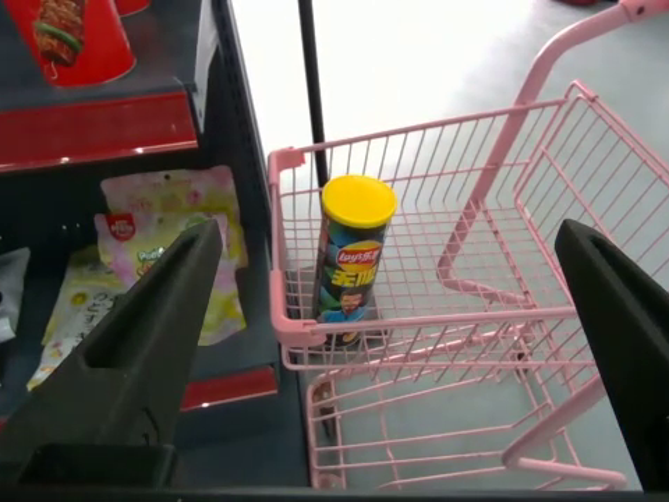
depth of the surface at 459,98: 213 centimeters.
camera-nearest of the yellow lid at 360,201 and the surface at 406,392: The yellow lid at 360,201.
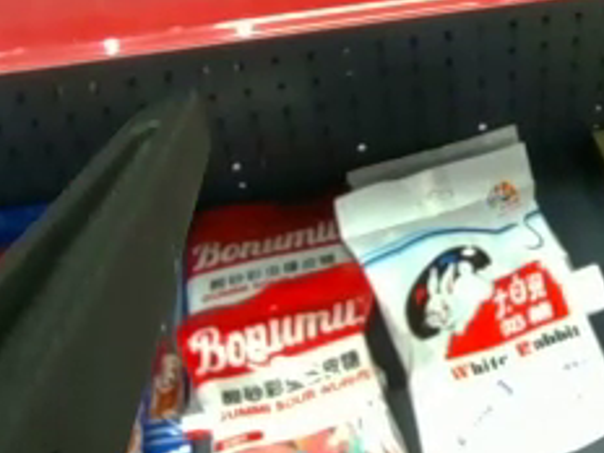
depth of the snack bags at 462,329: 55 centimeters.
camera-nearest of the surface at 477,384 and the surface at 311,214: The surface at 477,384.
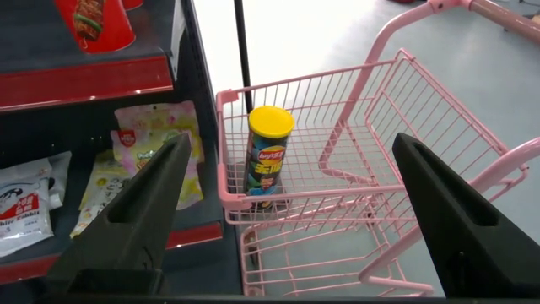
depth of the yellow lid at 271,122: 41 centimeters.
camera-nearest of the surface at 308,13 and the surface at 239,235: The surface at 239,235.
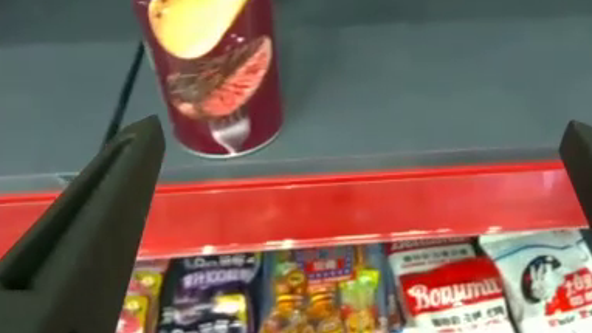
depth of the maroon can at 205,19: 22 centimeters.
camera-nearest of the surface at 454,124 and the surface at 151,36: The surface at 151,36.
